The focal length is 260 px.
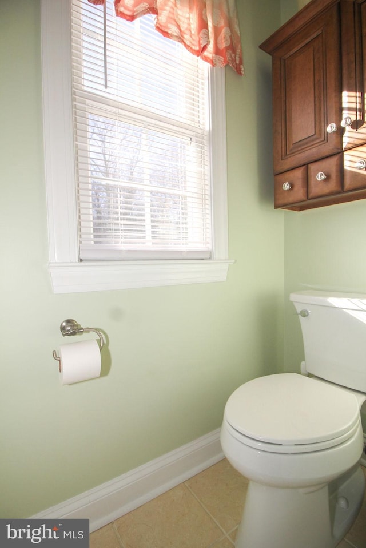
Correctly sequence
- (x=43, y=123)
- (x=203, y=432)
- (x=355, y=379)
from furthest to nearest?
(x=203, y=432)
(x=355, y=379)
(x=43, y=123)

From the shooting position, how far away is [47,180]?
88 cm

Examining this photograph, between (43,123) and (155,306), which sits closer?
(43,123)

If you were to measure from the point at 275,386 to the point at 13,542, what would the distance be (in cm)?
103

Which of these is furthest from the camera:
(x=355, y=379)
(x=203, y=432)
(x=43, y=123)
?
(x=203, y=432)

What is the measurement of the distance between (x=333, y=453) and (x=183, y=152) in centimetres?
128

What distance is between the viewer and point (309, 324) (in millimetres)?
1224

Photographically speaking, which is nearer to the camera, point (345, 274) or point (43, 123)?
point (43, 123)

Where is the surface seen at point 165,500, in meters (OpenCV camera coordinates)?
(-0.08, 0.98, 1.12)

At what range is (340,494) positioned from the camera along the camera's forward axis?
1.05 meters

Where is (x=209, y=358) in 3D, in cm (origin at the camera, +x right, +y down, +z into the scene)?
(13, 43, 132)

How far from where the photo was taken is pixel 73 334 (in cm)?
91

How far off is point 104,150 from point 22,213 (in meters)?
0.39

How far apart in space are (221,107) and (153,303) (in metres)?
1.03

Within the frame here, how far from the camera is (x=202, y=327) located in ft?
4.23

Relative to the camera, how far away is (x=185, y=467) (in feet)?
4.02

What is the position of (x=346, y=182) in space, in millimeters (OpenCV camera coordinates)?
(665, -370, 1047)

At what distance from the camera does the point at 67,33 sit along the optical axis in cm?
89

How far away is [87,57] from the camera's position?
3.24 ft

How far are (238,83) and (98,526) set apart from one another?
2.13 meters

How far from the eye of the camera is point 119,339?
41.4 inches

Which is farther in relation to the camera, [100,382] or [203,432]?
[203,432]

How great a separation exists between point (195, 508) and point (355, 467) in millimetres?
707
